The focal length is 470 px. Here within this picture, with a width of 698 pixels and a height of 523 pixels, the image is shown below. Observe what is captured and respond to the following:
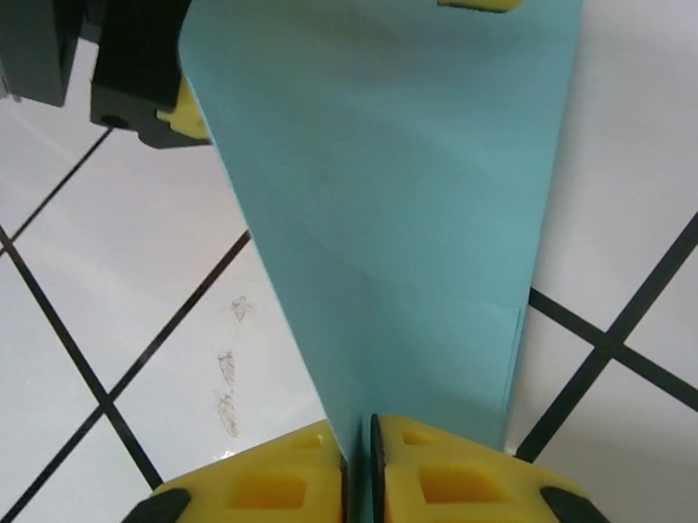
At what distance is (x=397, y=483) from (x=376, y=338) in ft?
0.155

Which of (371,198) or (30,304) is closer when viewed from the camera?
(371,198)

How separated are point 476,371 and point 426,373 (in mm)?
11

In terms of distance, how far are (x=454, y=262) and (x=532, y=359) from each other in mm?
29

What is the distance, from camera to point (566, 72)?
0.416 feet

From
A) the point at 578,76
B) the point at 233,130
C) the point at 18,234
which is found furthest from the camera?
the point at 18,234

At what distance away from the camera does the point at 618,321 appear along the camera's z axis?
101 millimetres

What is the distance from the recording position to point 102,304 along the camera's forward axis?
162 millimetres

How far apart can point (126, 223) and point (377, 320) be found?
0.112m

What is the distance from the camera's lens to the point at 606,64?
0.126m

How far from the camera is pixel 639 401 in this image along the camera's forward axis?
0.308ft

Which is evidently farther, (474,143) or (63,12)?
(474,143)

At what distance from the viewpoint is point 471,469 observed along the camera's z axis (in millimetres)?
69

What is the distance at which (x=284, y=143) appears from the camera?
110 mm

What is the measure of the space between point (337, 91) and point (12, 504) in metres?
0.157

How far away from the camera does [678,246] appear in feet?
0.336

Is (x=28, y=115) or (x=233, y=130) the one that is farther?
(x=28, y=115)

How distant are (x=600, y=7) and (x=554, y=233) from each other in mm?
73

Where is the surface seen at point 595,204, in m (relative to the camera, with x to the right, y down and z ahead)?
(0.060, -0.014, 0.113)

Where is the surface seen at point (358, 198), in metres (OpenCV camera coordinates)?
(0.002, -0.016, 0.118)

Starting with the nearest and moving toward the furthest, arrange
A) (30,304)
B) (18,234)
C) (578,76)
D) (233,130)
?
(233,130), (578,76), (30,304), (18,234)

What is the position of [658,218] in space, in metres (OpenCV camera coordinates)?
(0.071, -0.010, 0.106)

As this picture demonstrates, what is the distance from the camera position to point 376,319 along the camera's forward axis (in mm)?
112
